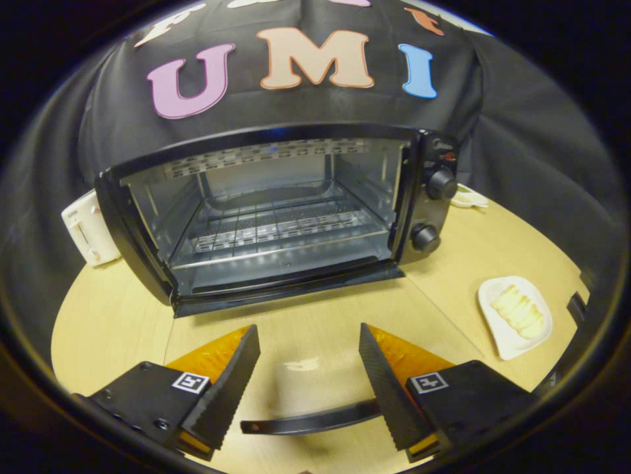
I'd like the distance from the camera to the worktop at (x=468, y=256). (Unit: m) -> The worktop at (x=468, y=256) sits about 0.294 m away.
I'd like the distance from the camera to pixel (x=419, y=291). (Unit: m) -> Pixel (x=419, y=291) sits about 0.245 m away.
I'd like the distance from the camera to pixel (x=371, y=195). (Unit: m) -> Pixel (x=371, y=195) sits about 0.255 m away.
I'd like the distance from the camera to pixel (x=327, y=293). (Unit: m) -> Pixel (x=327, y=293) sits about 0.258 m away.
I'd like the distance from the camera to pixel (x=169, y=346). (Unit: m) -> Pixel (x=169, y=346) sits about 0.183 m away.
I'd like the distance from the camera to pixel (x=381, y=315). (Unit: m) -> Pixel (x=381, y=315) sits about 0.222 m away.
